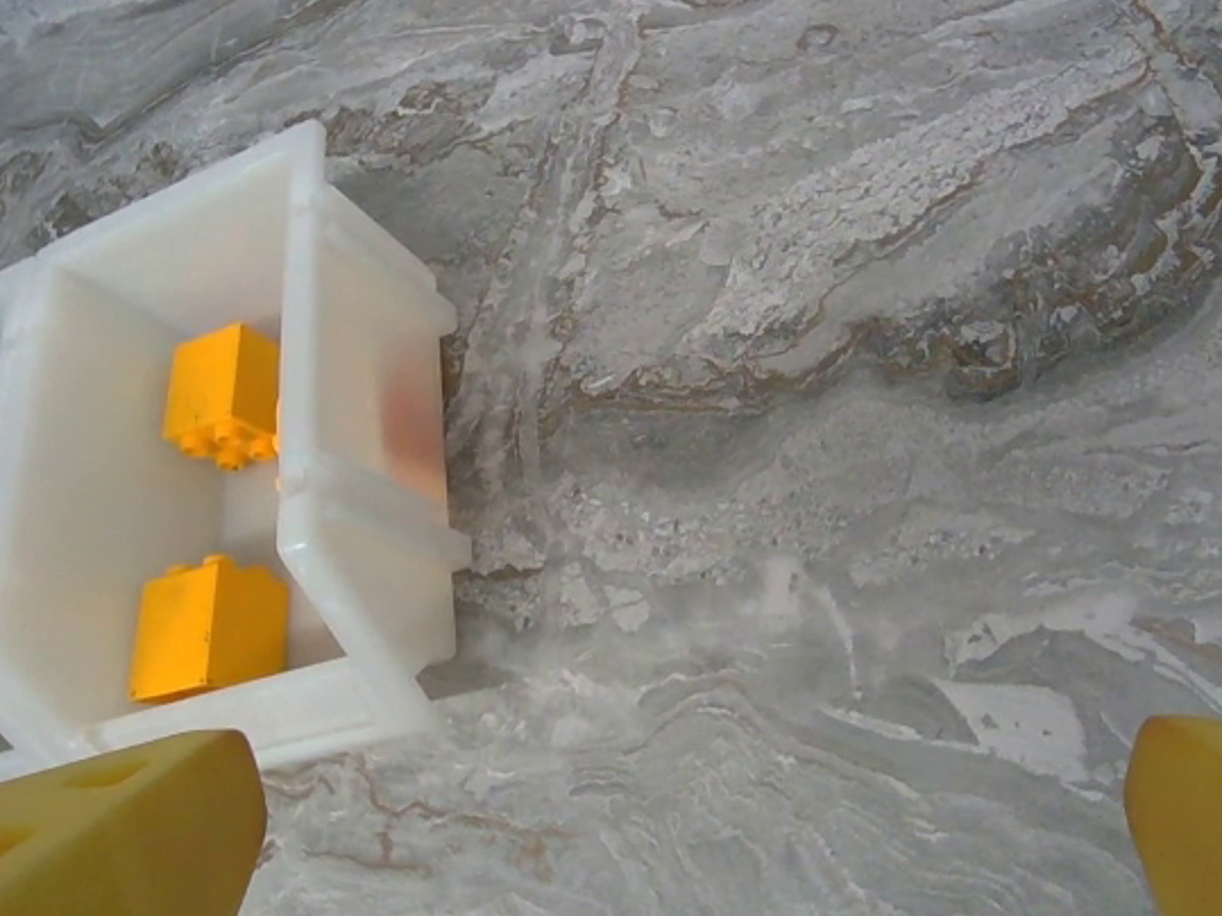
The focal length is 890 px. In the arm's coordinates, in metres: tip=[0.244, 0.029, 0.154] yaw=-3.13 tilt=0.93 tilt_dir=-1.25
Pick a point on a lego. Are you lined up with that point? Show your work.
Lego: pixel (211, 620)
Going straight down, the gripper lands at: (912, 802)
Error right in the picture ~ -0.202 m
Error up in the picture ~ 0.056 m
Picture right, in the arm's axes = (cos(yaw), sin(yaw)) = (cos(-3.13), sin(-3.13)) = (-1.000, -0.012)
Picture up, in the arm's axes = (-sin(yaw), cos(yaw)) = (0.012, -1.000)
Move = error right * picture right + error up * picture up = -0.202 * (-1.000, -0.012) + 0.056 * (0.012, -1.000) = (0.203, -0.054) m
Goal = tip + move = (0.244, 0.029) + (0.203, -0.054) = (0.447, -0.025) m
Length of the move = sqrt(0.203**2 + (-0.054)**2) = 0.210 m
Lined up (within 0.02 m)? 0.210 >= 0.02, so no
